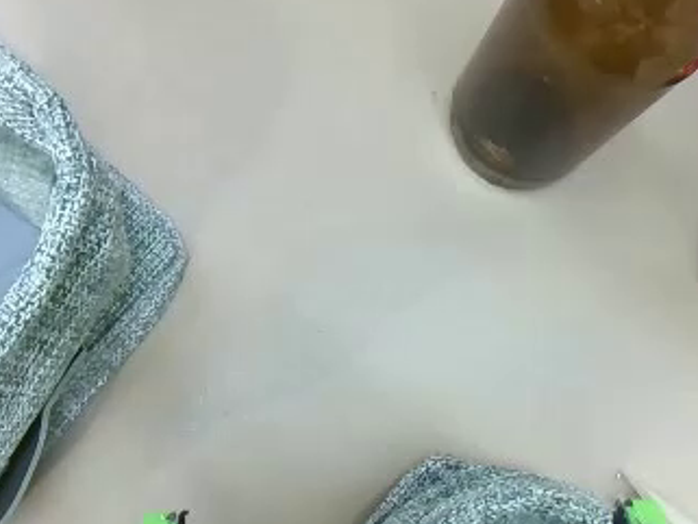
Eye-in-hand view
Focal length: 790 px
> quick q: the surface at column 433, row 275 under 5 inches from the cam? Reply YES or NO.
NO
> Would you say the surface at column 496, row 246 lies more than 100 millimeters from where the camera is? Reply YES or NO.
YES
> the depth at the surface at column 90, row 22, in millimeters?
280 millimeters
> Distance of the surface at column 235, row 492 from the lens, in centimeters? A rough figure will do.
25 centimeters
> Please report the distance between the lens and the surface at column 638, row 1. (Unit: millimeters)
170 millimeters
